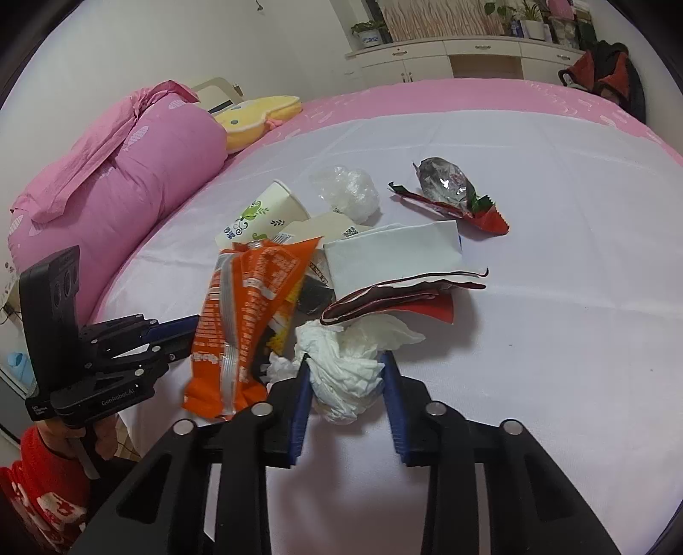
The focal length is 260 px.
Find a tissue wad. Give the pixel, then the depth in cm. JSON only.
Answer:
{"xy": [345, 366], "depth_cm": 10.6}

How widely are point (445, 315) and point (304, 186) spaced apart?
12.35 inches

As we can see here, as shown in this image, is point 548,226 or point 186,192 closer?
point 548,226

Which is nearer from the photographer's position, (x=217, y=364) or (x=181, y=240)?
(x=217, y=364)

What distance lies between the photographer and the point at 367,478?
11.0 cm

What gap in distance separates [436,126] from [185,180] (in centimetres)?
64.9

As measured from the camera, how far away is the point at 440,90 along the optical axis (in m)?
0.62

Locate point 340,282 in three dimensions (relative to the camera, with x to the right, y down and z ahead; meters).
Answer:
(-0.002, -0.007, 0.147)

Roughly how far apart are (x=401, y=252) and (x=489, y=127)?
1.268ft

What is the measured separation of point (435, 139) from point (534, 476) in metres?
0.43

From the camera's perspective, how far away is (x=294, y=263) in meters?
0.15

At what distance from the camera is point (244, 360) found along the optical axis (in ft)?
0.46

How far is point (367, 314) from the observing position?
0.13 metres

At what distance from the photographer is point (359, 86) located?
5.901 feet

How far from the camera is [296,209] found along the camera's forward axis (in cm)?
21.9

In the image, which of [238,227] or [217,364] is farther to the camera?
[238,227]

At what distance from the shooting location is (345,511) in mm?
101

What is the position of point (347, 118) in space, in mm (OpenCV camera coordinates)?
(12, -489, 614)
